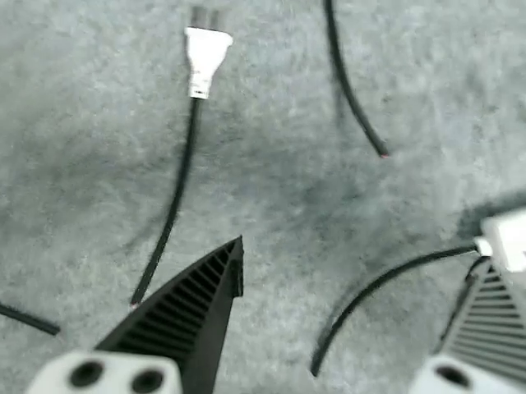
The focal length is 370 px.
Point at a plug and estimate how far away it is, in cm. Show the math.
Location: (207, 43)
Edge pixels: (188, 53), (226, 51)
Apparent size = √((226 - 188)² + (53 - 51)²) = 38 px
Real size ≈ 2.3 cm
Depth = focal length × real size / apparent size = 370 × 2.3 / 38 = 22.4 cm
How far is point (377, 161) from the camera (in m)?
0.212
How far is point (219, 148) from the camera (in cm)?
22.4
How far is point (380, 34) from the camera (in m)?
0.210
